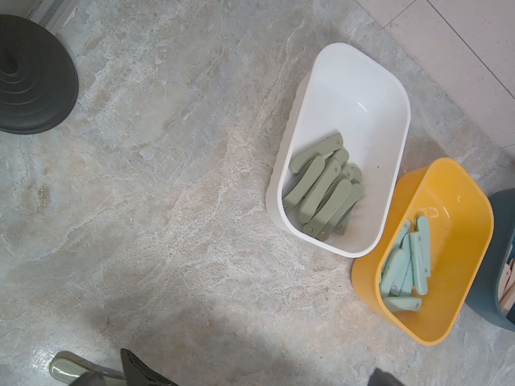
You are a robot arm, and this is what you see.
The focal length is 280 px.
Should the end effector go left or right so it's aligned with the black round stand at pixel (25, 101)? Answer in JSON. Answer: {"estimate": "left"}
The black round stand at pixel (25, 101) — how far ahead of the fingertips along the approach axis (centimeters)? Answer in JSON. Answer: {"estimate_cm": 25.0}
